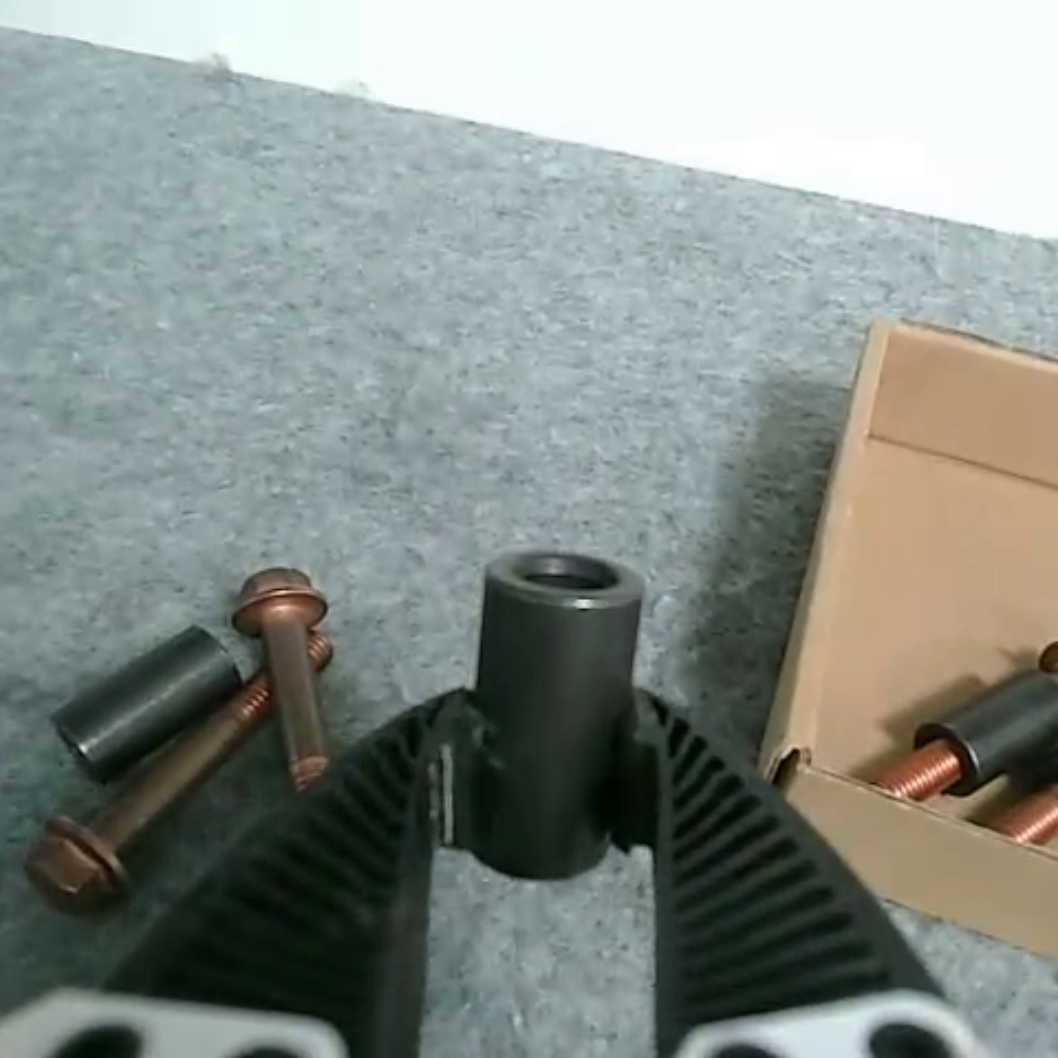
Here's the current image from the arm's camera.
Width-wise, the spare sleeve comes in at 0.018 m.
